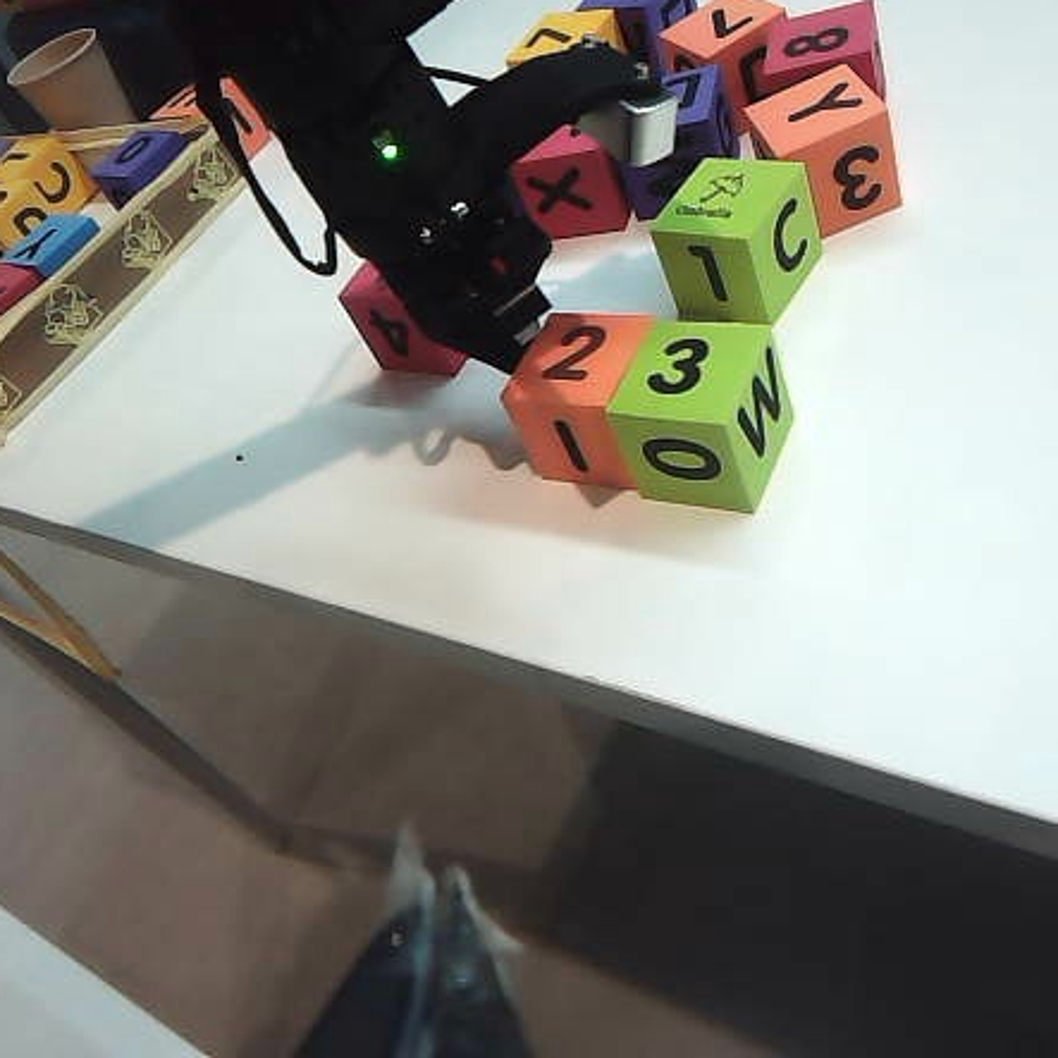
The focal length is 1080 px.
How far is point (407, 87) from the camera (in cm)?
36.4
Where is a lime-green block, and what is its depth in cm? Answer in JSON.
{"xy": [739, 232], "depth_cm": 45.1}
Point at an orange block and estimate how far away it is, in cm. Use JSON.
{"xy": [727, 29], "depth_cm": 56.7}
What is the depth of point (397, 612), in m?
0.446
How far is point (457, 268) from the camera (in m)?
0.396
